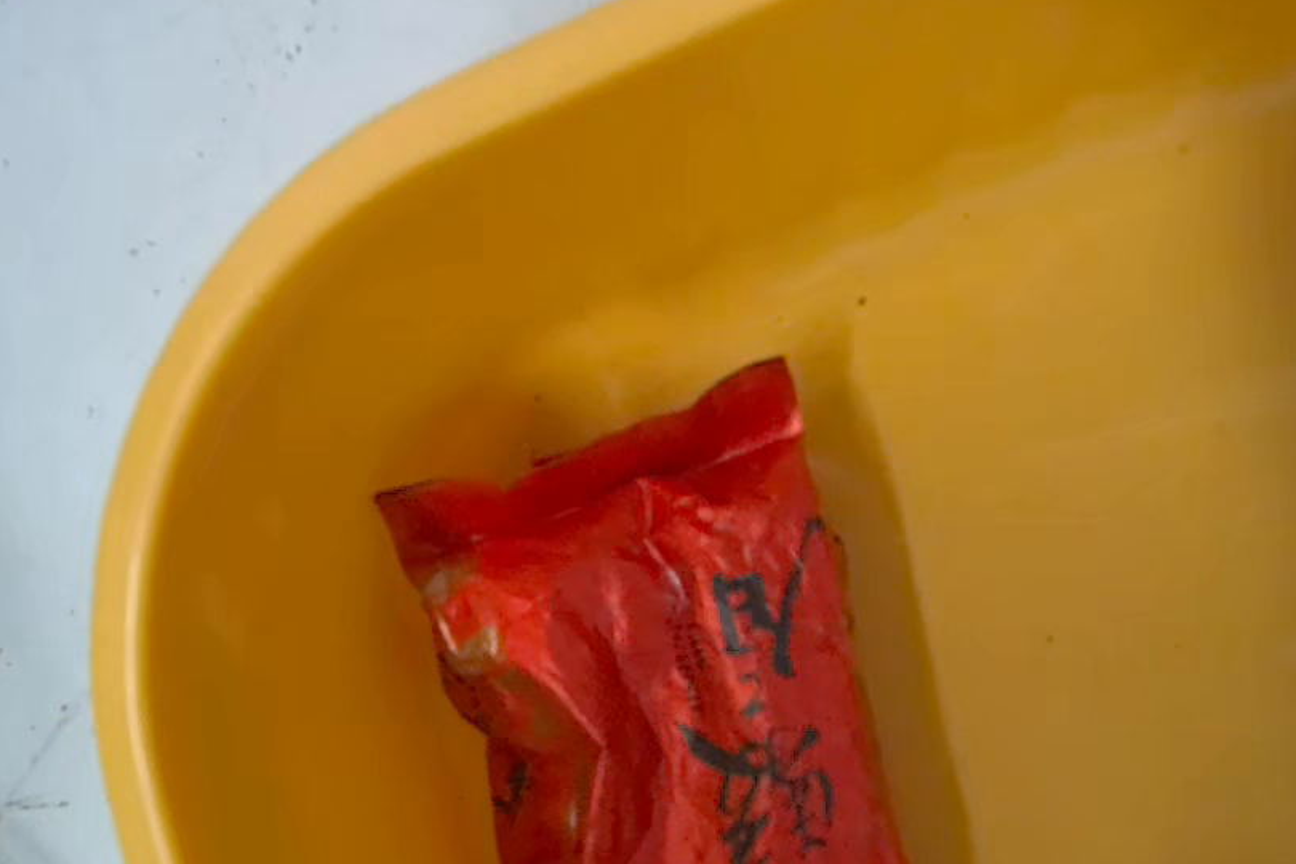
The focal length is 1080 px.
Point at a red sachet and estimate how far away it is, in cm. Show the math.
Location: (631, 588)
Endpoints: (500, 854), (878, 769)
Apparent size = √((878 - 500)² + (854 - 769)²) = 387 px
True size ≈ 4.8 cm
Depth = focal length · true size / apparent size = 1080 · 4.8 / 387 = 13.4 cm
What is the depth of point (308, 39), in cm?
16.1
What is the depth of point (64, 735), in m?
0.172
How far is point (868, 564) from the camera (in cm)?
15.1
